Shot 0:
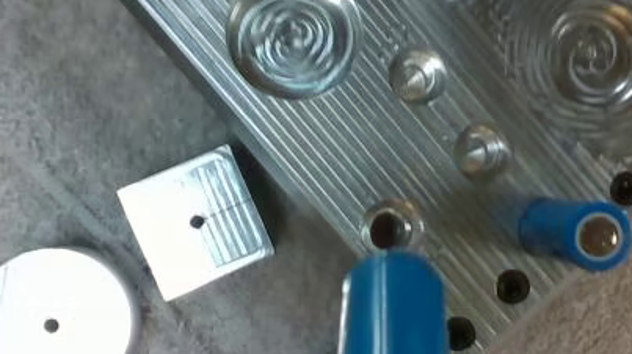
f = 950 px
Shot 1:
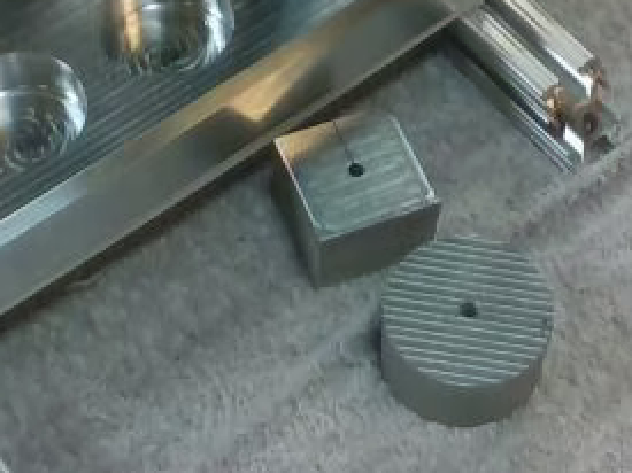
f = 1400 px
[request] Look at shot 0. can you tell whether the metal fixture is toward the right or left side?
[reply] left
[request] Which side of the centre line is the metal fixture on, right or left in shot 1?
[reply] left
